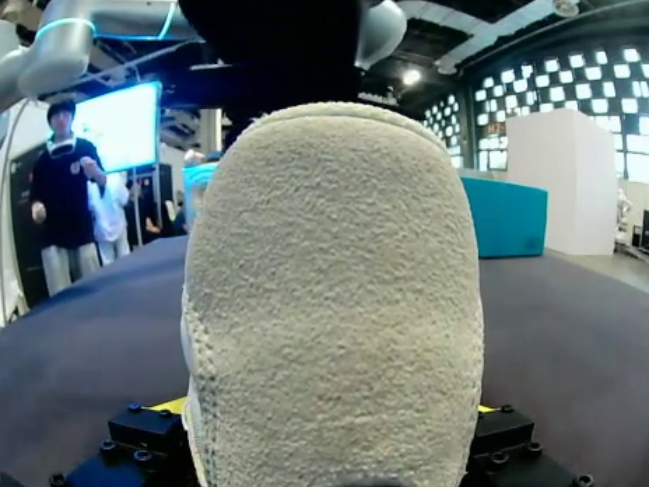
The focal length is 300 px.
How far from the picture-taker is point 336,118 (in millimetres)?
62

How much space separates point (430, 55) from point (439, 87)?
1.00 meters

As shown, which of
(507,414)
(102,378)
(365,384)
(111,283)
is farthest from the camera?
(111,283)

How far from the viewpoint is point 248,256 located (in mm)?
55

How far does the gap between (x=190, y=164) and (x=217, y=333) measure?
357.0cm

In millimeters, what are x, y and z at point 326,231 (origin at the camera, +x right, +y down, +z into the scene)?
(0, -2, 56)

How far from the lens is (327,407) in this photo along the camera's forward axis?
46 mm

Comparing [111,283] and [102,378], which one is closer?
[102,378]

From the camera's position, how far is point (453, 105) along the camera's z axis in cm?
595.5

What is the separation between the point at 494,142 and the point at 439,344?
254.74 inches

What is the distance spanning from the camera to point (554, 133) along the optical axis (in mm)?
3626

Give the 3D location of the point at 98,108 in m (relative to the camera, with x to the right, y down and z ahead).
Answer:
(-1.671, -1.101, 1.563)

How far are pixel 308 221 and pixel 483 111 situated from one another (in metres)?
6.86

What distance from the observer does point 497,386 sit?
0.14m

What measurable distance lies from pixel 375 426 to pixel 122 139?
2.33m

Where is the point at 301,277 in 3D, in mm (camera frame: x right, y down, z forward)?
(-4, 6, 54)

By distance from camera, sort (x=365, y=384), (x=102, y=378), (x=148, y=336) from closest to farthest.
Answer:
(x=365, y=384)
(x=102, y=378)
(x=148, y=336)

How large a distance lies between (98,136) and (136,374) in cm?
230.8

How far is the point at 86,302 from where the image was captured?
300 mm

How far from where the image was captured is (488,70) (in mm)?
4759

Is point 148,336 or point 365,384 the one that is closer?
point 365,384

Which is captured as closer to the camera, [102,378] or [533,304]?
[102,378]

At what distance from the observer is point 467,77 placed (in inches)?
212.94
